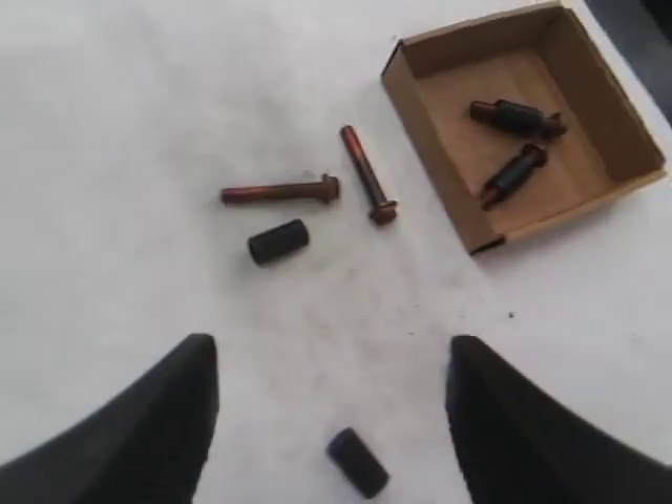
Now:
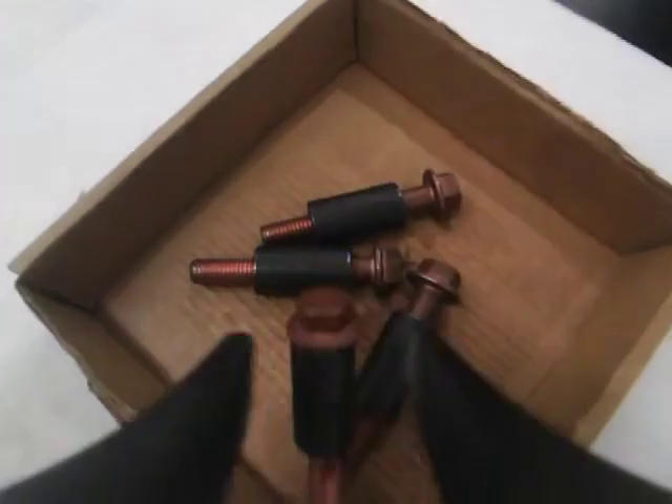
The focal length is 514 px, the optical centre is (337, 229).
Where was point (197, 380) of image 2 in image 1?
on the gripper
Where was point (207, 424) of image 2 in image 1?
on the gripper
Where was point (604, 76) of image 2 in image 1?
out of view
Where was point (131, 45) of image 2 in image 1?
out of view
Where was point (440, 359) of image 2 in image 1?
on the gripper
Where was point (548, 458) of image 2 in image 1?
on the gripper
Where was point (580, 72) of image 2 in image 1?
out of view
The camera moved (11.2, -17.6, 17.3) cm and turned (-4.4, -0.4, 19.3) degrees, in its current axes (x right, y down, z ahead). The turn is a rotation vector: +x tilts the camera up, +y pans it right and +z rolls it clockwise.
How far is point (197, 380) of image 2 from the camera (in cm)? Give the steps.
Match in image 1: it moves with the camera, so can't triangulate
Estimated depth: about 9.2 cm
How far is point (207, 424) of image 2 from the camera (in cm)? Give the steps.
Match in image 1: it moves with the camera, so can't triangulate
Estimated depth: about 9.3 cm
